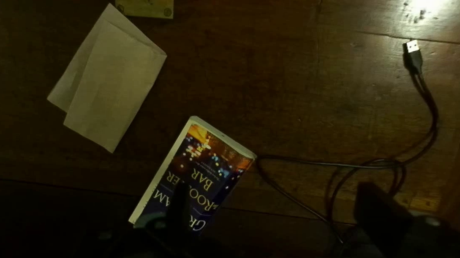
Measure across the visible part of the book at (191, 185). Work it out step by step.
True span ≈ 10.2 cm
Opposite edges: (159, 167), (221, 203)
Span in the image = √((221 - 159)² + (203 - 167)²) = 72 px
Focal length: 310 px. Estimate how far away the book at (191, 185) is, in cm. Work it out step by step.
Distance from the camera = focal length · true span / span in the image = 310 · 10.2 / 72 = 43.9 cm
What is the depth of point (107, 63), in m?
0.43
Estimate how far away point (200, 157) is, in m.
0.42
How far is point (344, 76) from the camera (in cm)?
39.6
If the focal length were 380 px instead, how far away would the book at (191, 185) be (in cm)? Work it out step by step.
Distance from the camera = focal length · true span / span in the image = 380 · 10.2 / 72 = 53.8 cm
